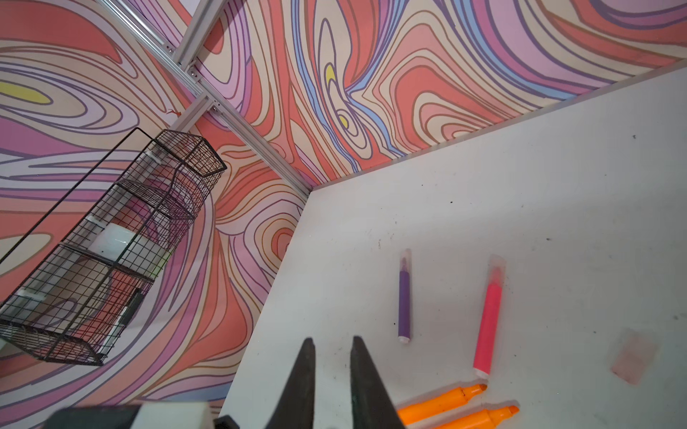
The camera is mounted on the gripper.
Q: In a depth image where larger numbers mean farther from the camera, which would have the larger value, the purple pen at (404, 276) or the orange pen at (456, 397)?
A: The purple pen.
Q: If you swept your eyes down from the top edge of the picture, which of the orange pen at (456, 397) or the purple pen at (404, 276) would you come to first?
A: The purple pen.
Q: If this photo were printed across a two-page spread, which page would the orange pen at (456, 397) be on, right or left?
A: Right.
